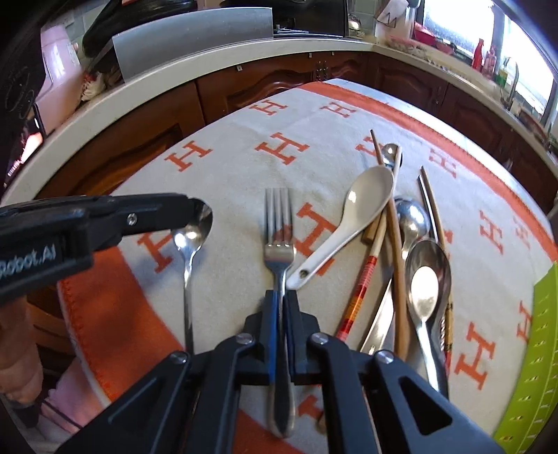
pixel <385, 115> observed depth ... 274 mm
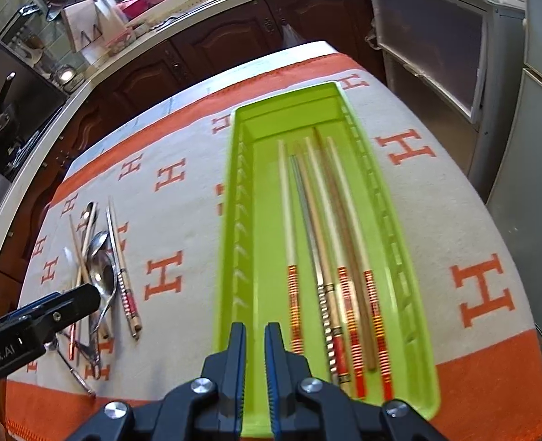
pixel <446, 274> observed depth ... 165 mm
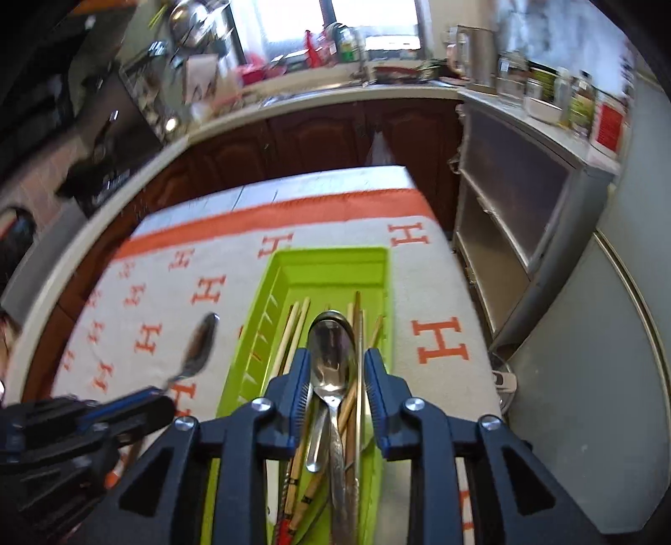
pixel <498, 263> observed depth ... 699 mm
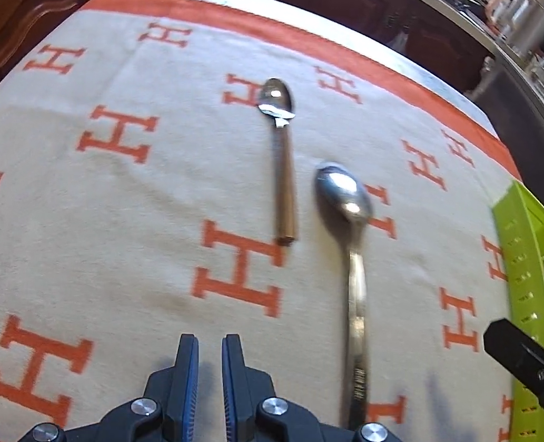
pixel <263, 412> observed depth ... 70 mm
